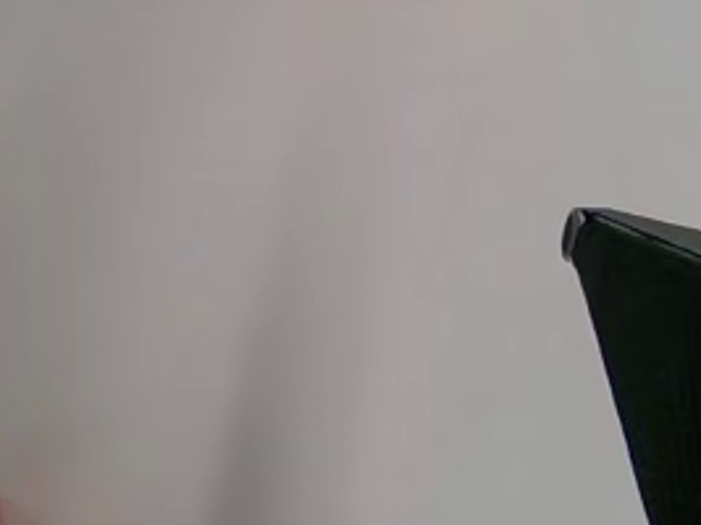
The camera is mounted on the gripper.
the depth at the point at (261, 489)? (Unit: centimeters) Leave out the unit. 19.1
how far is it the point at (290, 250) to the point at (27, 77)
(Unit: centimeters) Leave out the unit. 7.1
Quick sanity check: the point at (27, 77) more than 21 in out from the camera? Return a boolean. false
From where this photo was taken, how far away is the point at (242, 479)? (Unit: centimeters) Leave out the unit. 19.1
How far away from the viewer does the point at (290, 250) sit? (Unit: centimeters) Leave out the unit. 21.1
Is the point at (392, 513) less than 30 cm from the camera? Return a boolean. true
